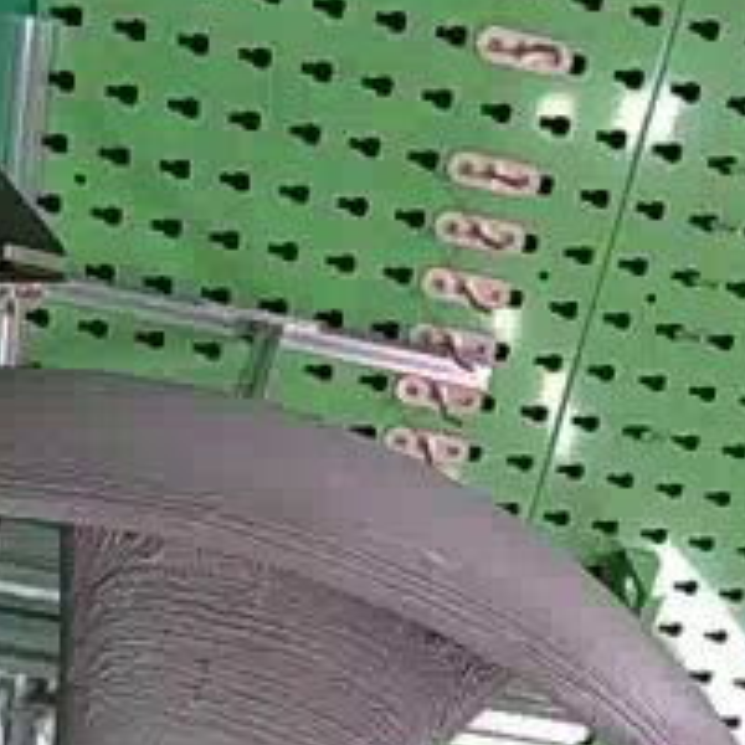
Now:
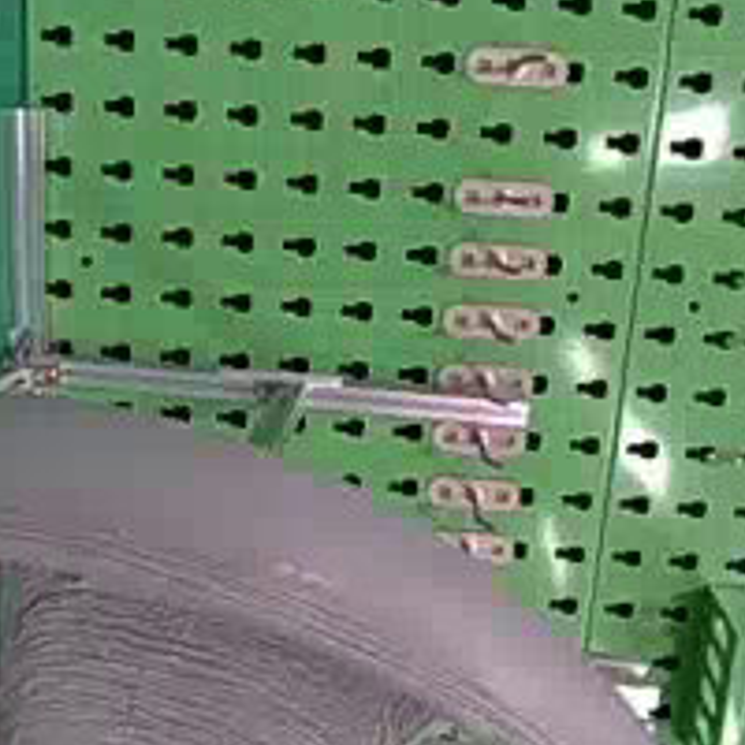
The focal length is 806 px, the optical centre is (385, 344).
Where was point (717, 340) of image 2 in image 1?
[667, 331]
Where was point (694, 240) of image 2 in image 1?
[661, 237]
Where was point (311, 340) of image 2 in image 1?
[293, 284]
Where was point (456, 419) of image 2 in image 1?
[420, 375]
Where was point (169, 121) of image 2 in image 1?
[180, 51]
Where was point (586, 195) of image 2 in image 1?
[570, 182]
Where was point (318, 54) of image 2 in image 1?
[337, 7]
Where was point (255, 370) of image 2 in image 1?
[237, 307]
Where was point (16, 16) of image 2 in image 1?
out of view
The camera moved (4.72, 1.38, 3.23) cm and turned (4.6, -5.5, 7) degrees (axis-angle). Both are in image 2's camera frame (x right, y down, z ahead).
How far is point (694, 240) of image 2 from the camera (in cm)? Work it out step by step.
In image 1: (661, 237)
Lens distortion: small
Without the rotation = (661, 237) rotated by (-4.6, 5.5, -7) degrees = (736, 261)
Disparity in x = 736 − 694 = 42 px
Pixels from centre = 736 − 385 = 351 px
Depth = (focal length × move right − pixels from centre × move ahead) ÷ disparity = (806 × 4.72 − 351 × 3.23) ÷ 42 = (3804.32 − 1133.73) ÷ 42 = 2670.59 ÷ 42 = 63.6 cm
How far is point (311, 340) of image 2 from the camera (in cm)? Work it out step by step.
In image 1: (293, 284)
Lens distortion: small
Without the rotation = (293, 284) rotated by (-4.6, 5.5, -7) degrees = (368, 356)
Disparity in x = 368 − 311 = 57 px
Pixels from centre = 368 − 385 = -17 px
Depth = (focal length × move right − pixels from centre × move ahead) ÷ disparity = (806 × 4.72 − (-17) × 3.23) ÷ 57 = (3804.32 − (-54.91)) ÷ 57 = 3859.23 ÷ 57 = 67.7 cm
